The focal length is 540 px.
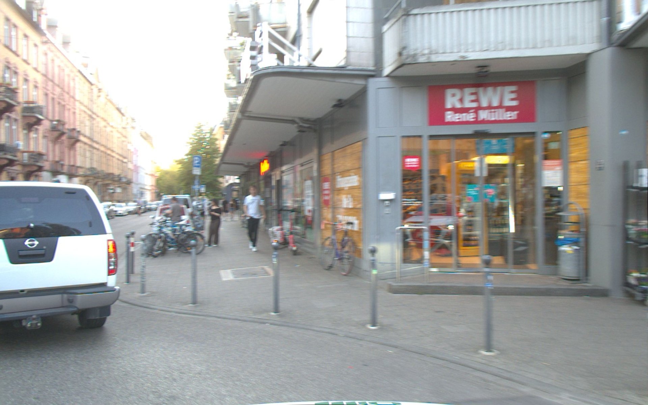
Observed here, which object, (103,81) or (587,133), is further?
(103,81)

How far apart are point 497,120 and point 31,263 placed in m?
7.26

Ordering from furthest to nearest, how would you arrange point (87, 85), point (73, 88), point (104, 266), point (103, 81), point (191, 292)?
1. point (103, 81)
2. point (87, 85)
3. point (73, 88)
4. point (191, 292)
5. point (104, 266)

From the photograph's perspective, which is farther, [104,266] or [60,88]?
[60,88]

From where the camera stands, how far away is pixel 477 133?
953 centimetres

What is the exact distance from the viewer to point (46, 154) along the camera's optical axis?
142 ft

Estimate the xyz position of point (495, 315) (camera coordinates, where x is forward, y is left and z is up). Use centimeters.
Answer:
(675, -206, -137)

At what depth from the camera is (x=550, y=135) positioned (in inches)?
362

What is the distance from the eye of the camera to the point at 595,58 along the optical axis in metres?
8.23

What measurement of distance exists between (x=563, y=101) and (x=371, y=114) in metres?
3.21

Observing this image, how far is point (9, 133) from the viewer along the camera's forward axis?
129 ft

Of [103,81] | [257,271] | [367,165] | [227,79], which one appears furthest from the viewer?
[103,81]

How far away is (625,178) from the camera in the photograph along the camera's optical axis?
25.7 feet

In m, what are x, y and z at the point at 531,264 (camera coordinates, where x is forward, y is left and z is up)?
(9.87, -3.66, -1.13)

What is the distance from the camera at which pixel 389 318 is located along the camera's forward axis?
6780mm

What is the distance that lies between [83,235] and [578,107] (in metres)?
7.53

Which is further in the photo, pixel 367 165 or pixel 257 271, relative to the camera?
pixel 257 271

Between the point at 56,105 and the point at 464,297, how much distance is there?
172ft

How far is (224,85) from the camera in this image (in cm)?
3983

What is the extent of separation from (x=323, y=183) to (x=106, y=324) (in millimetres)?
7647

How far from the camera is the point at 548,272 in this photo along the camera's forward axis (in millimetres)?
8880

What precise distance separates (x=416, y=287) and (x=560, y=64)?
4287mm

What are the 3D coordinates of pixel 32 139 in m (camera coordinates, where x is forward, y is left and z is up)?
(44.12, 24.03, 4.61)
